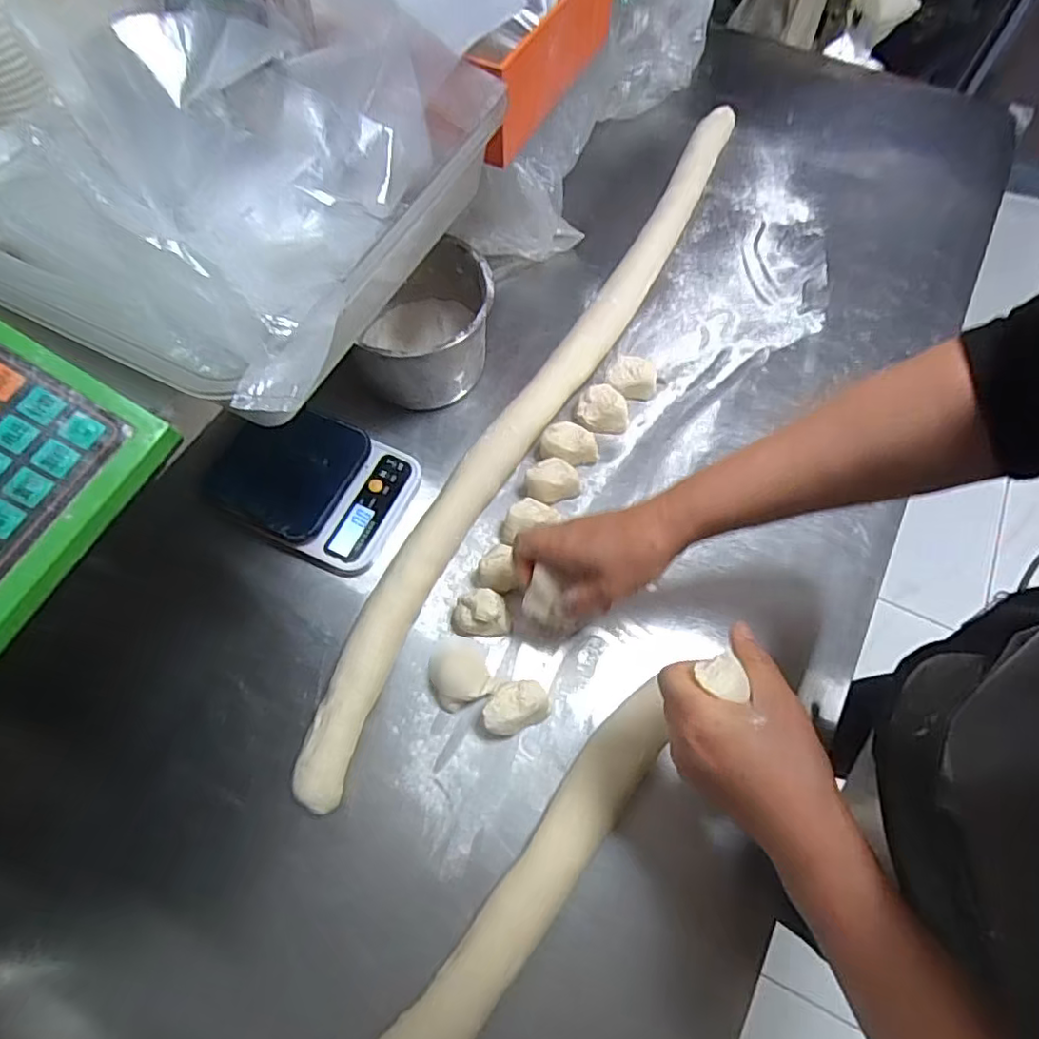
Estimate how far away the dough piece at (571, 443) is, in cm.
62.3
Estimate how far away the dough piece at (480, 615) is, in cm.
54.2
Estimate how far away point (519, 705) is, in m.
0.490
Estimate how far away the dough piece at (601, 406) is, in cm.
64.5
